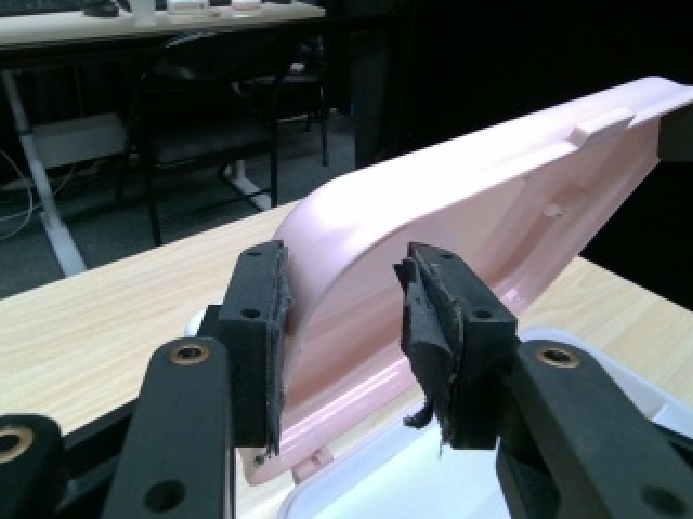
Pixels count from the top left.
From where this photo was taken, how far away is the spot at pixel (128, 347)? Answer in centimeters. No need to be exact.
Looks like 43 centimeters.
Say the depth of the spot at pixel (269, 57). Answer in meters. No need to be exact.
1.27 meters.
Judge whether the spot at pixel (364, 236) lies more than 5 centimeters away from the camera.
yes
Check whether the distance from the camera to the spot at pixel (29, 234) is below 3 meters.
yes
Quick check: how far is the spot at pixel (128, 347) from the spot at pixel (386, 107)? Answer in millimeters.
Looks like 1267 millimeters.
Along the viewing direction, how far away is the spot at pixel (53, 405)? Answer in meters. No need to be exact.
Estimated at 0.37 meters.
